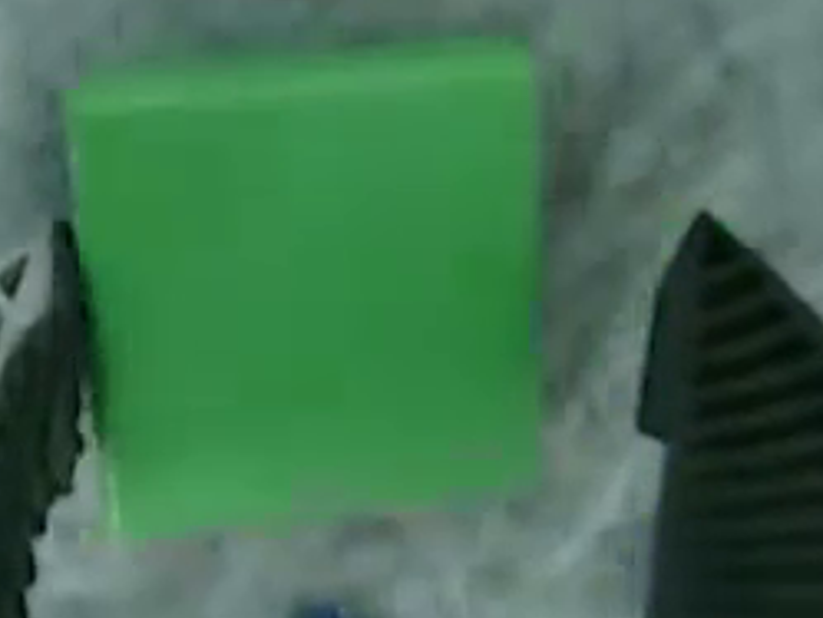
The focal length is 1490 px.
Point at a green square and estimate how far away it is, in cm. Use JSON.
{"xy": [309, 289], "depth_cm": 11.0}
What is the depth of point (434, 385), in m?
0.113
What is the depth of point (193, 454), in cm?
11.3
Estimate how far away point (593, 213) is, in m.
0.123
